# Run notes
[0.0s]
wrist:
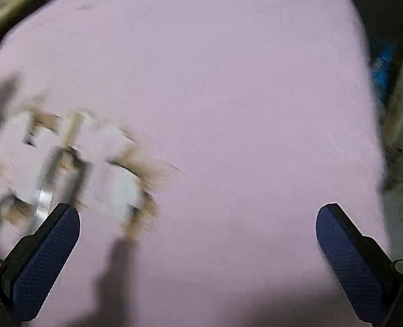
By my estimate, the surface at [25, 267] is 6.8 centimeters from the camera.
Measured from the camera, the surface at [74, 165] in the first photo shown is 17.3 centimeters away.
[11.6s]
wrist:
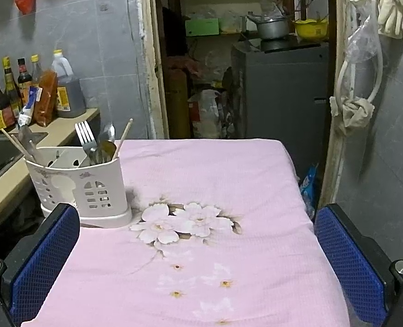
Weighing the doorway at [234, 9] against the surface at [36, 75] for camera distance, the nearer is the surface at [36, 75].
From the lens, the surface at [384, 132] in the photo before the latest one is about 86.2 centimeters away.
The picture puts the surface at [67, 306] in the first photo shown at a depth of 12.0 centimeters.
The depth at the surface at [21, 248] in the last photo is 7.7 centimeters.
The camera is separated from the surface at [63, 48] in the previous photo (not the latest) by 25.8 centimeters.
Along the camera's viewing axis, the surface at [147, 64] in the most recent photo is 93.8 centimeters out.
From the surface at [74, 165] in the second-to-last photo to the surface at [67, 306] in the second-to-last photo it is 9.2 centimeters.
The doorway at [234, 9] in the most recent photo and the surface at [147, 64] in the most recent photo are 141.4 centimeters apart.
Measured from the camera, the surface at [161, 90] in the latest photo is 101.6 centimeters away.
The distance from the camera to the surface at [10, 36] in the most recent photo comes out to 88.0 centimeters.
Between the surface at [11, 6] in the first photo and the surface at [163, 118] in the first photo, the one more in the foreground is the surface at [163, 118] in the first photo.
